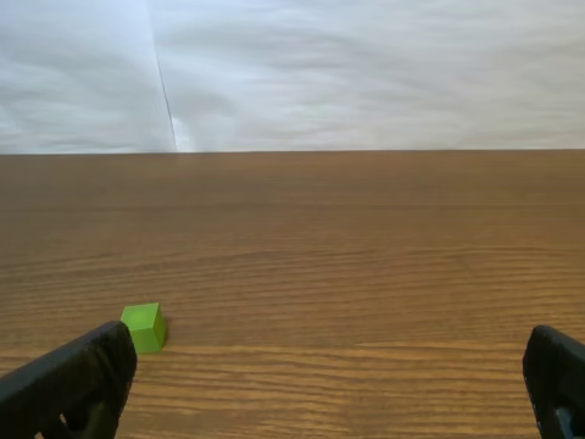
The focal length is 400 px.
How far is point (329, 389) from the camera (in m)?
0.278
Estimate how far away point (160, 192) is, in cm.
51.8
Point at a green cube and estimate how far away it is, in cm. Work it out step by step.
Position in the image: (144, 328)
Edge pixels: (139, 305), (151, 353)
Apparent size = √((151 − 139)² + (353 − 305)²) = 49 px
True size ≈ 3.7 cm
Distance = focal length × true size / apparent size = 400 × 3.7 / 49 = 30.2 cm
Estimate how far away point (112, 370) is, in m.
0.088
